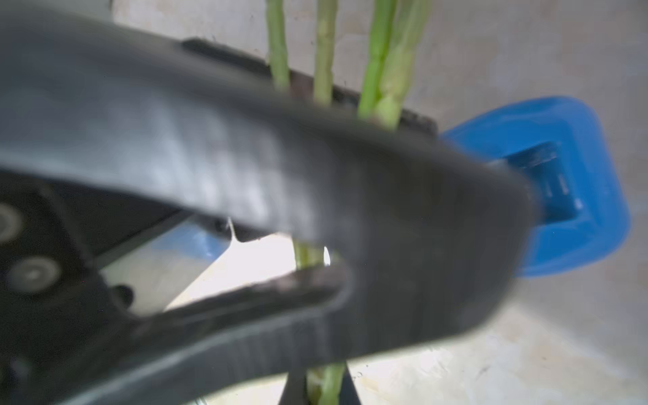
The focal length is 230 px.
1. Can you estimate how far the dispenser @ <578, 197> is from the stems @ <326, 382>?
about 90 mm
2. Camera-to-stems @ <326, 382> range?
about 67 mm
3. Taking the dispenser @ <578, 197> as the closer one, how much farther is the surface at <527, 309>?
about 42 mm
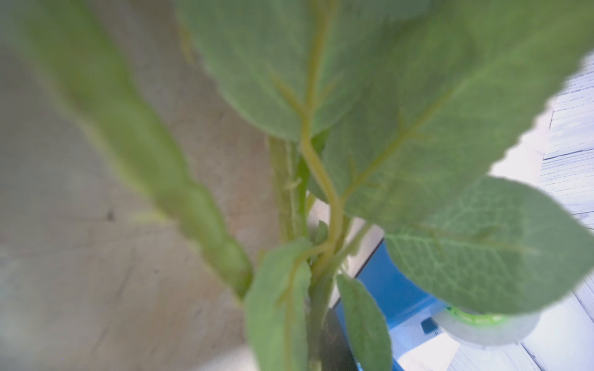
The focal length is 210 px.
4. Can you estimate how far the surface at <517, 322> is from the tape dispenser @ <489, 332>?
about 13 mm
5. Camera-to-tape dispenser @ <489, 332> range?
about 95 mm
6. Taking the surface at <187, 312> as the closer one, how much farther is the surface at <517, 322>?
about 32 mm
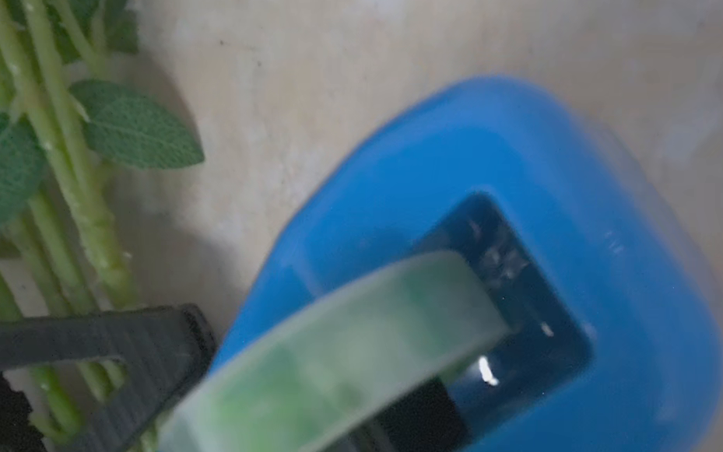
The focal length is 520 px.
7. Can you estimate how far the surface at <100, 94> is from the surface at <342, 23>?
about 65 mm
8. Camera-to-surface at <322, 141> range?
about 127 mm
